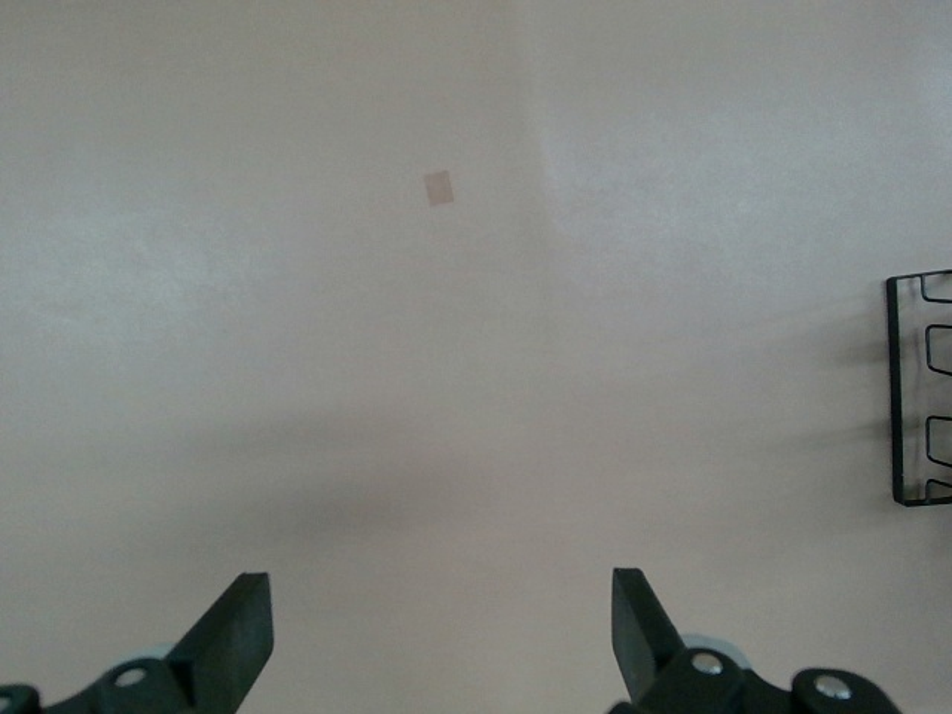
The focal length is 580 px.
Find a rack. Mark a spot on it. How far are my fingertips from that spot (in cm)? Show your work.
Where the fingertips would meet: pixel (444, 581), depth ≈ 16.4 cm
Rack: pixel (917, 296), depth ≈ 54.8 cm
Forward = object depth - fingertip depth = 54.8 - 16.4 = 38.4 cm
Right of the fingertips ≈ 42.9 cm
Down from the fingertips ≈ -12.6 cm
Straight-line distance = √(forward² + right² + down²) = √(38.4² + 42.9² + (-12.6)²) = 58.9 cm
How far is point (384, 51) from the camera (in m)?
0.54
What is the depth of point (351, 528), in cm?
58.9
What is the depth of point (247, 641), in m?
0.14
